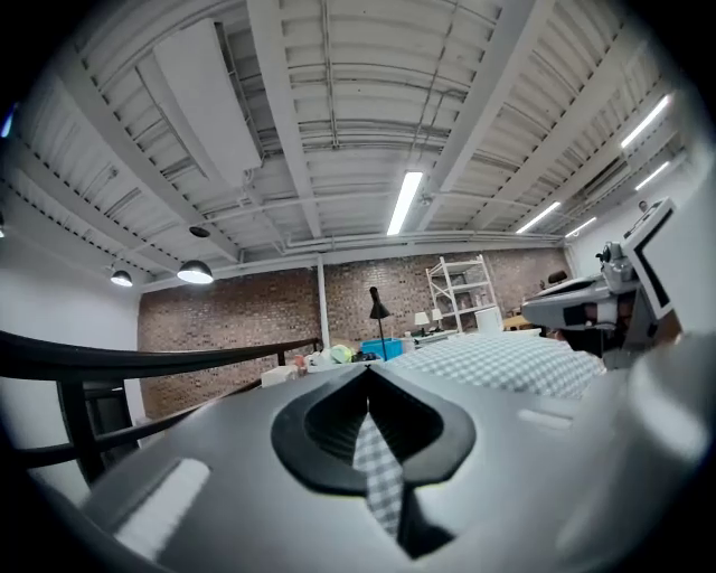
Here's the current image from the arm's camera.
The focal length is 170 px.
the point at x=377, y=157 depth: 1.8 m.
depth of the point at x=424, y=280: 3.3 m.
camera range to the point at x=267, y=326: 2.9 m.
far object the point at x=265, y=143 vs the point at x=459, y=304: The point at x=459, y=304.
line length the point at x=267, y=326 to the point at x=265, y=143: 2.9 m.
3D distance between the point at x=424, y=280 and the point at x=303, y=256: 2.4 m.
the point at x=270, y=257 distance from lens: 3.3 m.
the point at x=270, y=257 → the point at x=459, y=304 length: 4.1 m.
